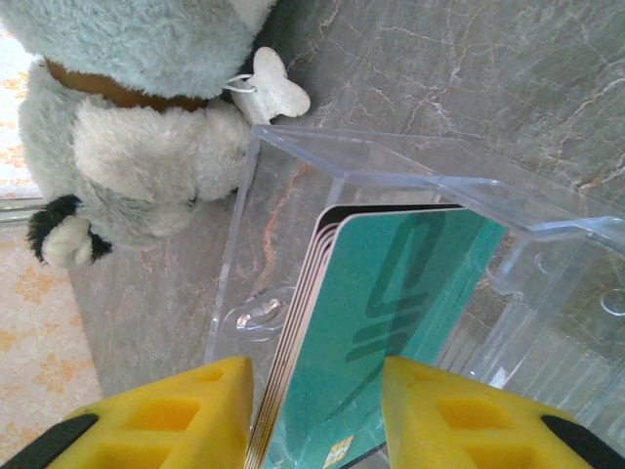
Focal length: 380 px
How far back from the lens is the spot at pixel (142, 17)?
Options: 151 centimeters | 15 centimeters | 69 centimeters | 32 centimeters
15 centimeters
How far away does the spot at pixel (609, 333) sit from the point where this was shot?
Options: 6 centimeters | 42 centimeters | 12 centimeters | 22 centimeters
12 centimeters
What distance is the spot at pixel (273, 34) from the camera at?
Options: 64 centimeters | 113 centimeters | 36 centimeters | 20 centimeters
20 centimeters
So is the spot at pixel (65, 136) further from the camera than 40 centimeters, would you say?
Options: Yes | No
No
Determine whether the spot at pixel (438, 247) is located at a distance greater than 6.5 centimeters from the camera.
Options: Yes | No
Yes
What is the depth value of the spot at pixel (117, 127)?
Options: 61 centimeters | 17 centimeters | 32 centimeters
17 centimeters
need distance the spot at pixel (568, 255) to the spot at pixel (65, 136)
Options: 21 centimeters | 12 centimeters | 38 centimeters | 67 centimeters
21 centimeters
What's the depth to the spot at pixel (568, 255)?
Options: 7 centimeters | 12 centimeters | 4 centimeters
12 centimeters
